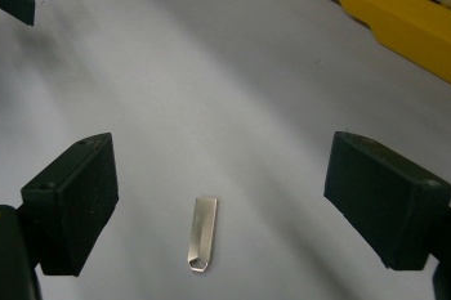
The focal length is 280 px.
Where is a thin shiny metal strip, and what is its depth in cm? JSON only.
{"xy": [199, 255], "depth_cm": 14.6}
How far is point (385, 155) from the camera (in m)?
0.081
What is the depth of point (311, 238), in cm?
13.5
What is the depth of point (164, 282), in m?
0.147
